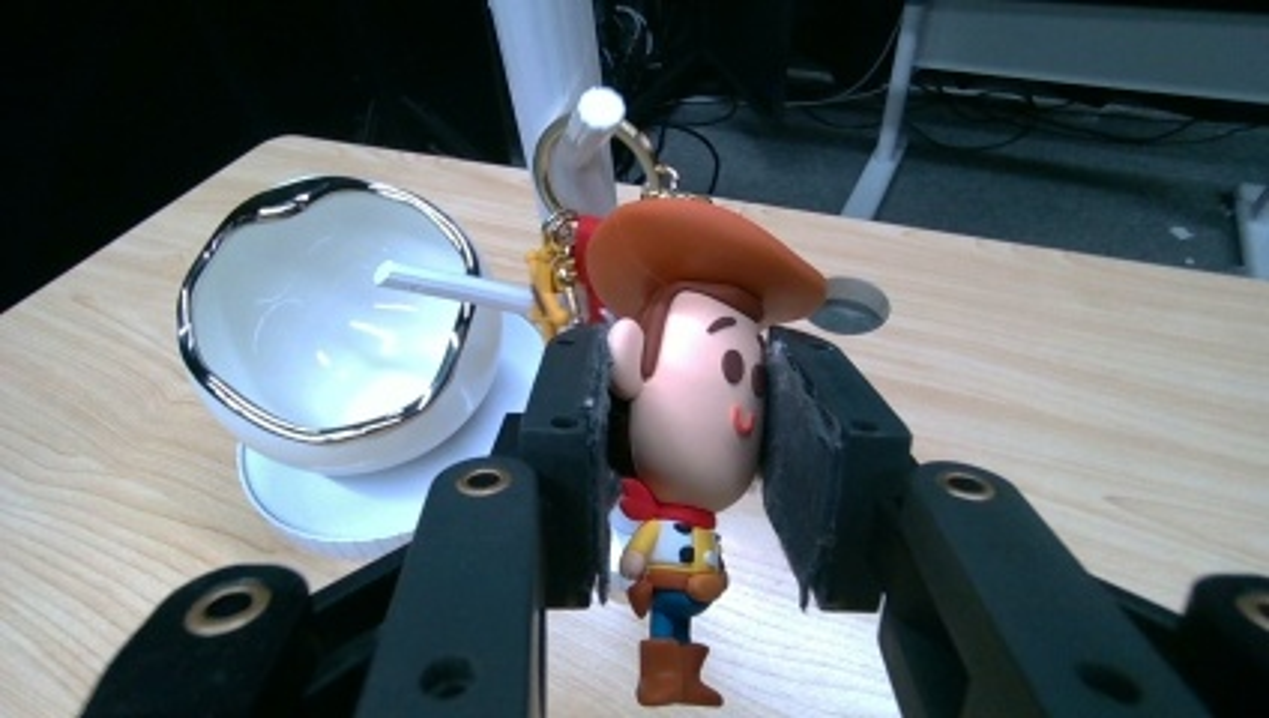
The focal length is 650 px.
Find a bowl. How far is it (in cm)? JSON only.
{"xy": [342, 366], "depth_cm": 32.9}
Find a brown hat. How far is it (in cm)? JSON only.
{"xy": [668, 240], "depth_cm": 9.8}
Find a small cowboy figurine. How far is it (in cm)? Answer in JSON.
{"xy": [698, 279], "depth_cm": 10.3}
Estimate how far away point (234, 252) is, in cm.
28.1
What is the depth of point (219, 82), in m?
1.161
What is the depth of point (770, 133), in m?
1.751
